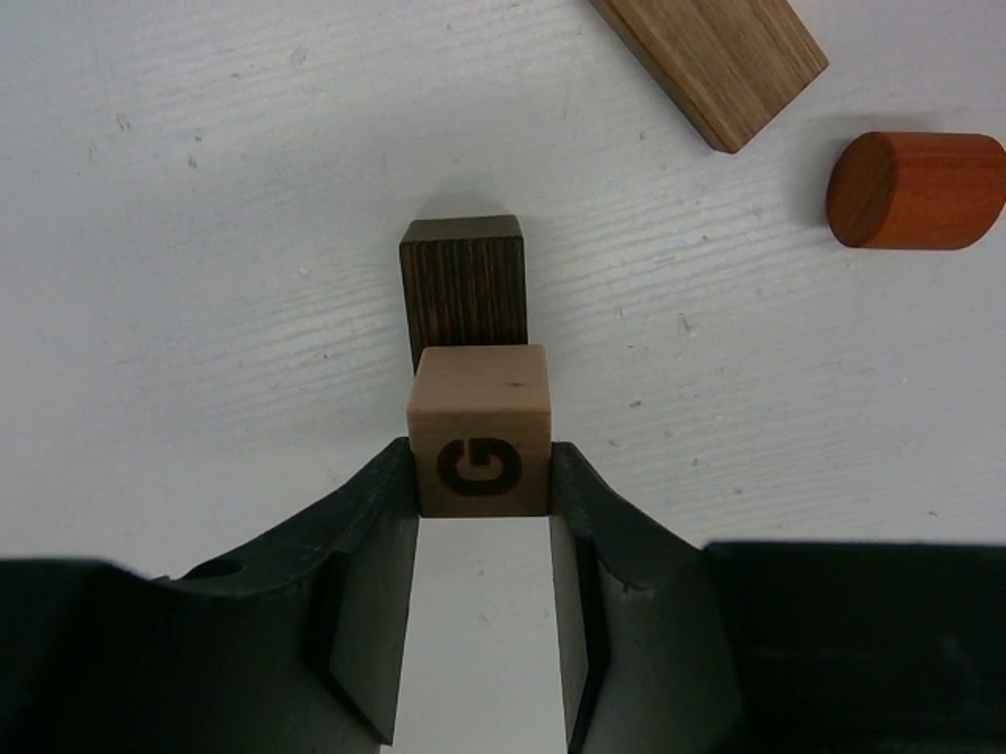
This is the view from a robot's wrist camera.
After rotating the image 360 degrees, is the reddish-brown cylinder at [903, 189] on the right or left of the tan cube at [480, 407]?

right

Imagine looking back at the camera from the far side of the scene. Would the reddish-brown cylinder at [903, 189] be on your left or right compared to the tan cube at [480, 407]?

left

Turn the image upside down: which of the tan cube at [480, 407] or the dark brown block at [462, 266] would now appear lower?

the dark brown block

